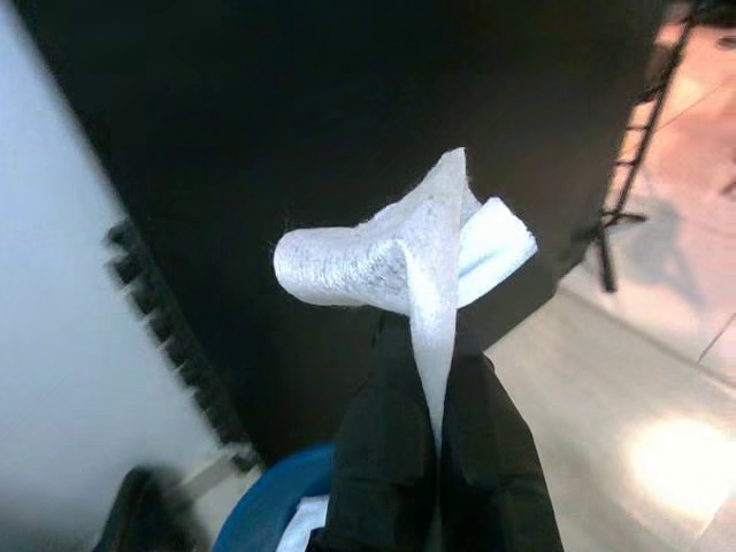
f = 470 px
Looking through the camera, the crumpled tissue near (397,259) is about 0.07 meters away.
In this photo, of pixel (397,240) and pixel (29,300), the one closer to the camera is pixel (397,240).
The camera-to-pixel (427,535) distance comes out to 0.07 meters.
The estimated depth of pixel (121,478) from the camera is 0.71 meters.
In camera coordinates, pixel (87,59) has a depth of 0.31 meters.
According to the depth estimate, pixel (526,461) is 0.06 meters from the camera.
